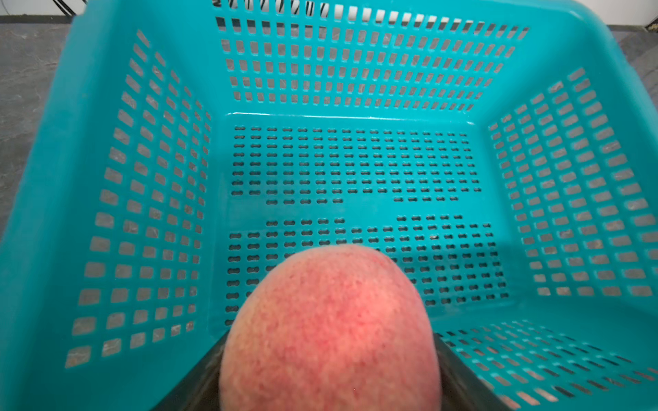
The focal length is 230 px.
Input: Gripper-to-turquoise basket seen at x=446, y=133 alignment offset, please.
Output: right by 13.4 cm, up by 4.2 cm
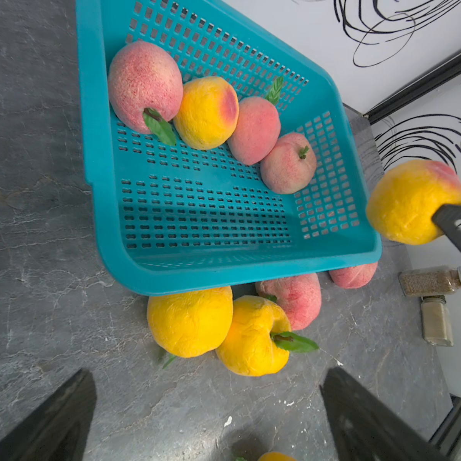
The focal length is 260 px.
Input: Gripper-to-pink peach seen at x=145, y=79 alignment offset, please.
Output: left by 5.5 cm, up by 9.9 cm
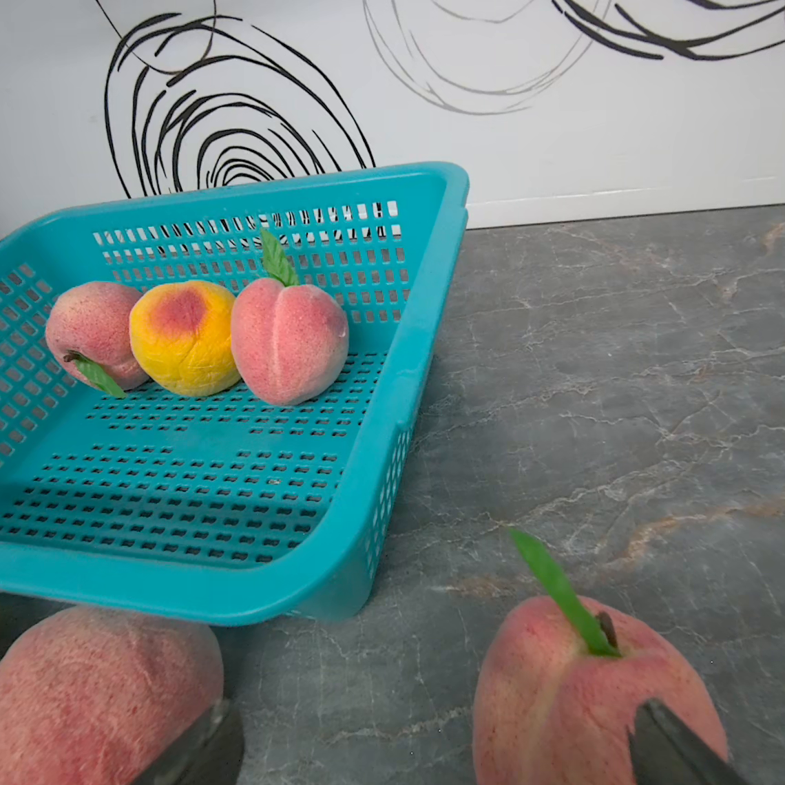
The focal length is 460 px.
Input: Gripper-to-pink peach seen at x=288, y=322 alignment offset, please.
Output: left by 9.0 cm, up by 1.0 cm
